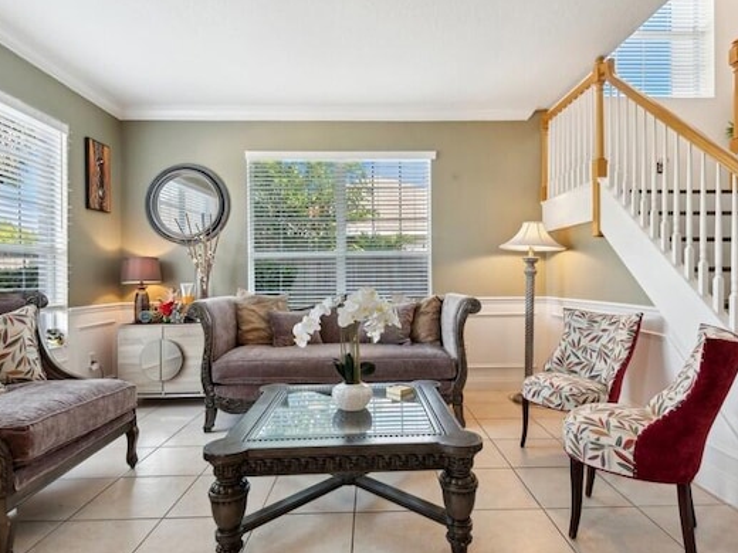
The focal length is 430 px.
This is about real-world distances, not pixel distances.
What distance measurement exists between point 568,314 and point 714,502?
4.07ft

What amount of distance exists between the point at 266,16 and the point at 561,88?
245 centimetres

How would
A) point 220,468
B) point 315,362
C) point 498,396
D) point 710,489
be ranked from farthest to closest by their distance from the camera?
point 498,396, point 315,362, point 710,489, point 220,468

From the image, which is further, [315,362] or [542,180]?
[542,180]

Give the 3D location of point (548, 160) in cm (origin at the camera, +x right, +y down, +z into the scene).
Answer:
(168, -108, 401)

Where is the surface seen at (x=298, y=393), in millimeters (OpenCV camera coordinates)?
(-371, 621, 2318)

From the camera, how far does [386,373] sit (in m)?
3.00

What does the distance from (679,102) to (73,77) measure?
540 centimetres

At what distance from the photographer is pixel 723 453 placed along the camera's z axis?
2.06 m

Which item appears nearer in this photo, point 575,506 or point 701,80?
point 575,506

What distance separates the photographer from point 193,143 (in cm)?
406

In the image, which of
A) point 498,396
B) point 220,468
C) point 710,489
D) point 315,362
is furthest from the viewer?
point 498,396

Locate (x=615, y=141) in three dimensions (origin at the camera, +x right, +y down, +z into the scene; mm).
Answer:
(1728, -951, 3007)

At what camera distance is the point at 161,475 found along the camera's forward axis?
2379 millimetres

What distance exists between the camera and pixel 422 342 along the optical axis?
11.2 ft

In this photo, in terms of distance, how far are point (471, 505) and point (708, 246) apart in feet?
7.60

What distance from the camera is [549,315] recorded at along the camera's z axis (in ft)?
13.1

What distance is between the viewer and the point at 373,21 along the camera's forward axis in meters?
2.63

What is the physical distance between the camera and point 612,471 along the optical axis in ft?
5.49

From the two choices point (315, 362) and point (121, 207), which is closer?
point (315, 362)

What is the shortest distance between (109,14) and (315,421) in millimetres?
2620

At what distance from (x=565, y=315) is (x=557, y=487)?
1.18 metres

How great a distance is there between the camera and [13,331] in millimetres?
2296
